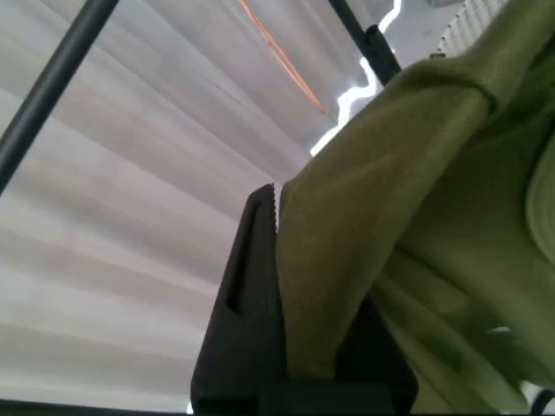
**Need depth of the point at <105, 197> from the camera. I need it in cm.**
103 centimetres.

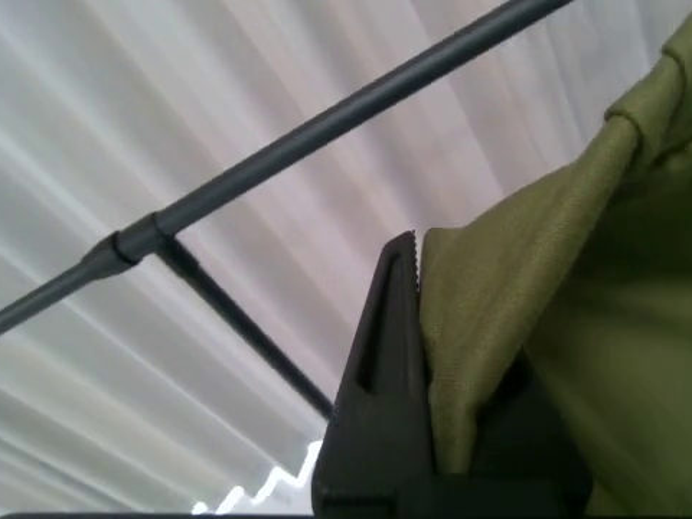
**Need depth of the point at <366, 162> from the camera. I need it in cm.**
107 centimetres.

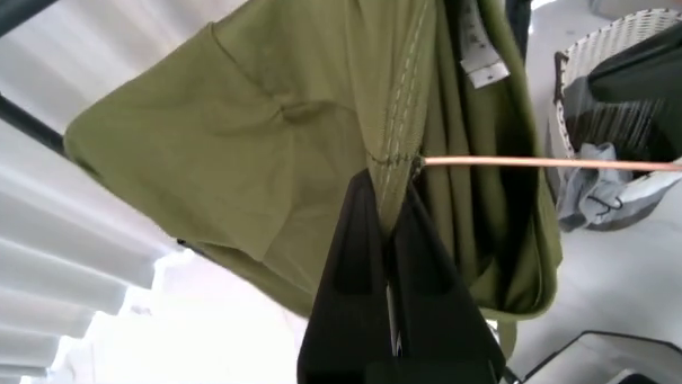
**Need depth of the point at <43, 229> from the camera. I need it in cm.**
119 centimetres.

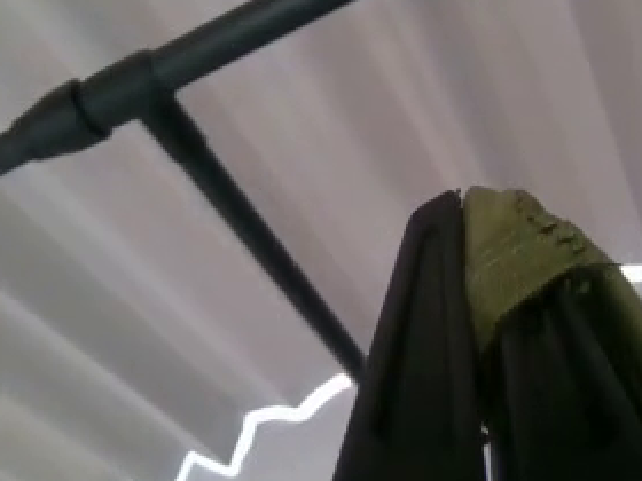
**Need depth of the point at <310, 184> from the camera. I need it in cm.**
127 centimetres.

